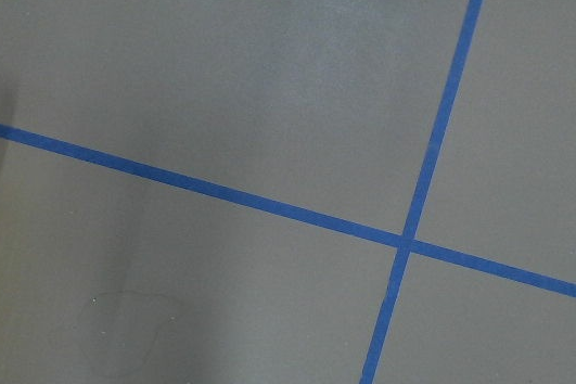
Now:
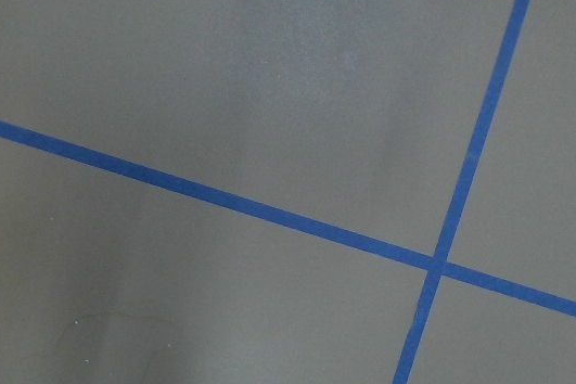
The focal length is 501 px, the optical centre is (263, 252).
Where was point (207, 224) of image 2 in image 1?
[203, 212]
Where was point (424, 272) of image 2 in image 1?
[394, 250]
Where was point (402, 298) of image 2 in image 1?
[376, 273]
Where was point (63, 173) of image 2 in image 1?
[80, 173]
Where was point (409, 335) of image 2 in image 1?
[383, 306]
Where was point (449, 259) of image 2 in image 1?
[416, 237]
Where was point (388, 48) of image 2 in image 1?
[355, 55]
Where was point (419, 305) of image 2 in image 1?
[391, 279]
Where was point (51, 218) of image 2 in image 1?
[71, 212]
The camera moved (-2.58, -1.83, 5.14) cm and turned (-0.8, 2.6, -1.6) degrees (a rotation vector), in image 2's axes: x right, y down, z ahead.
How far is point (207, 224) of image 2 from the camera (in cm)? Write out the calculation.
Match in image 1: (203, 212)
Lens distortion: small
With the camera's turn undone = (203, 212) rotated by (0.8, -2.6, 1.6) degrees = (181, 203)
Shift in x = 181 - 207 = -26 px
Pixels from centre = 181 - 263 = -82 px
Depth = (focal length · move right - pixels from centre · move ahead) / shift = (501 · (-2.58) - (-82) · 5.14) / (-26) = (-1292.58 - (-421.48)) / (-26) = -871.1 / (-26) = 33.5 cm
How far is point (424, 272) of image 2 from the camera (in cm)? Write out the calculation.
Match in image 1: (394, 250)
Lens distortion: small
With the camera's turn undone = (394, 250) rotated by (0.8, -2.6, 1.6) degrees = (370, 246)
Shift in x = 370 - 424 = -54 px
Pixels from centre = 370 - 263 = 107 px
Depth = (focal length · move right - pixels from centre · move ahead) / shift = (501 · (-2.58) - 107 · 5.14) / (-54) = (-1292.58 - 549.98) / (-54) = -1842.56 / (-54) = 34.1 cm
